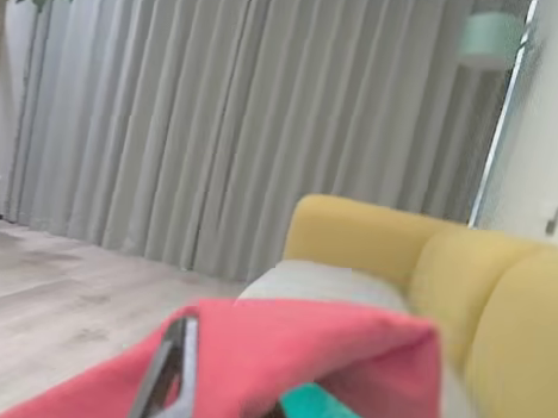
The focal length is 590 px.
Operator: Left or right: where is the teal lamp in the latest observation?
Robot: Right.
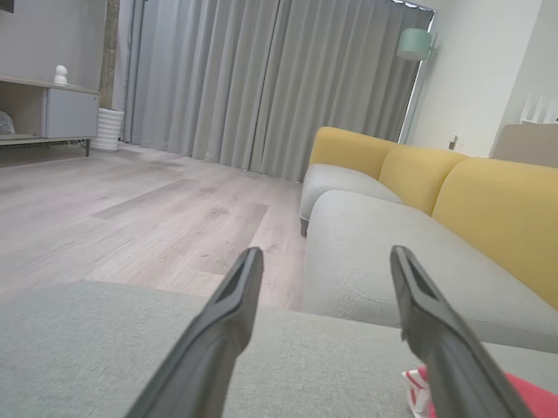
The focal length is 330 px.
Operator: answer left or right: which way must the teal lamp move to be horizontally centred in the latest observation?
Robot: Left.
